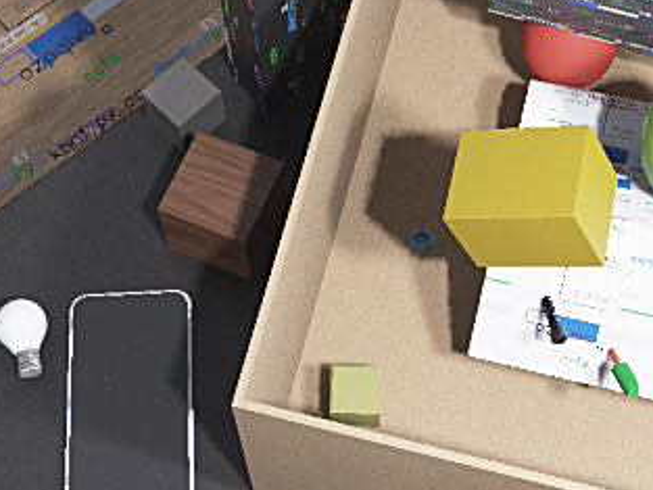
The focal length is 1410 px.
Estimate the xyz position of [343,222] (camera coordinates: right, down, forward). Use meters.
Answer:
(0.010, -0.014, 0.883)

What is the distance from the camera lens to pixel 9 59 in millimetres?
1977

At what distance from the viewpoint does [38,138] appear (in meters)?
1.92

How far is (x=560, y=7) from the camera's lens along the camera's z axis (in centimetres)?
81.2

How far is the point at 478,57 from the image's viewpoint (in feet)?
3.05

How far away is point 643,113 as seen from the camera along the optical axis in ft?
2.79

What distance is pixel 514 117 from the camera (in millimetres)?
911

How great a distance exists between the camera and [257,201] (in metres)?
0.83

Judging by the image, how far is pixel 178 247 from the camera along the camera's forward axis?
87.2cm

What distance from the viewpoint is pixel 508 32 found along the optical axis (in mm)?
938
